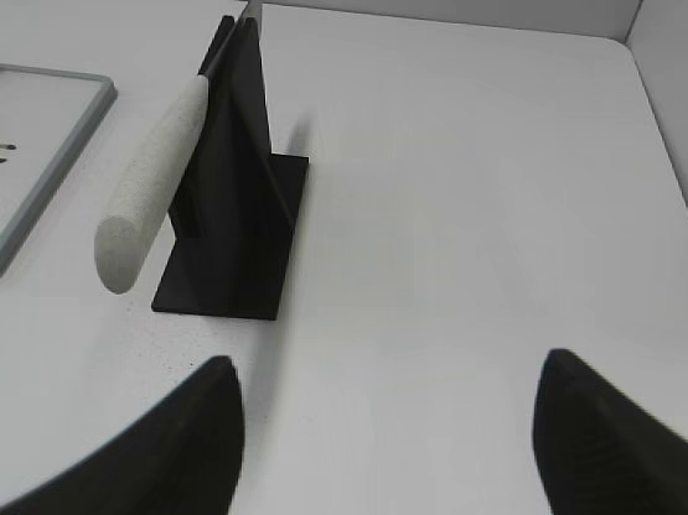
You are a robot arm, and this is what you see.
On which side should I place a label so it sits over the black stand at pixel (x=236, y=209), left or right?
Left.
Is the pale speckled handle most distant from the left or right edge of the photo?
Right.
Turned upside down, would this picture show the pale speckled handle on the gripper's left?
No.
